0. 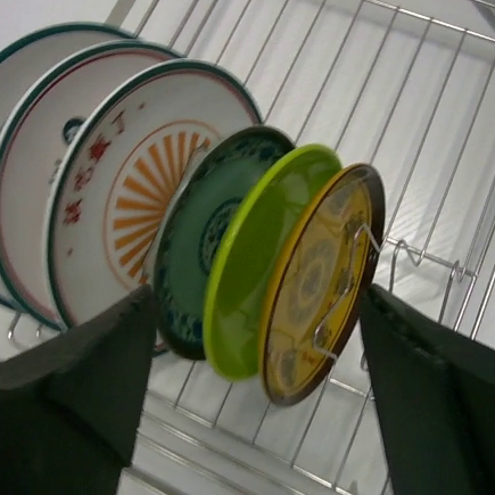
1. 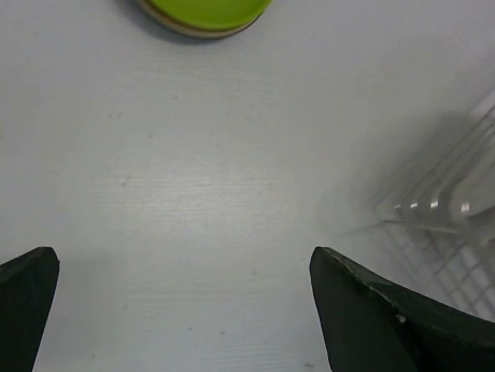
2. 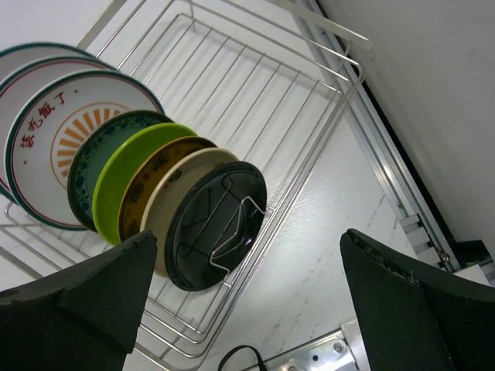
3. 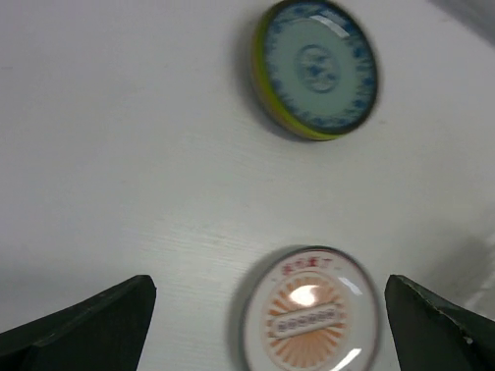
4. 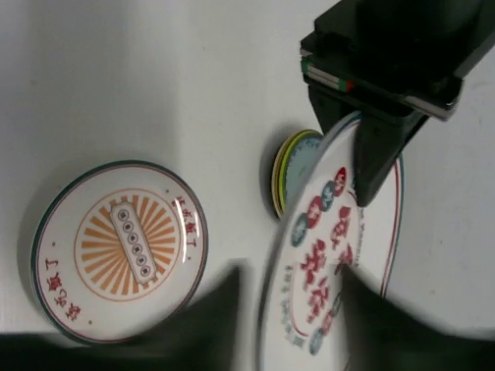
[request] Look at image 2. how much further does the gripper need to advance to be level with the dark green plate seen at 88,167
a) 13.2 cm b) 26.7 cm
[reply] a) 13.2 cm
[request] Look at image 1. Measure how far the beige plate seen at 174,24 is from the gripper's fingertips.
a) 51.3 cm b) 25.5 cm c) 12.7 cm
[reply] b) 25.5 cm
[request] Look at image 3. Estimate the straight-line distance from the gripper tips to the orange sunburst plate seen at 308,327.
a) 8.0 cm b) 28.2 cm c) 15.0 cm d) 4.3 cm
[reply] b) 28.2 cm
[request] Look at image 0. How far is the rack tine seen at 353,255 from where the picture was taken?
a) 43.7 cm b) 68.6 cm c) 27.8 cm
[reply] c) 27.8 cm
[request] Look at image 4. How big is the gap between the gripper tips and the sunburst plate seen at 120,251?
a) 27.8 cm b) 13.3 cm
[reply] a) 27.8 cm
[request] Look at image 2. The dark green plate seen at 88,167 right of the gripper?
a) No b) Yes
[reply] a) No
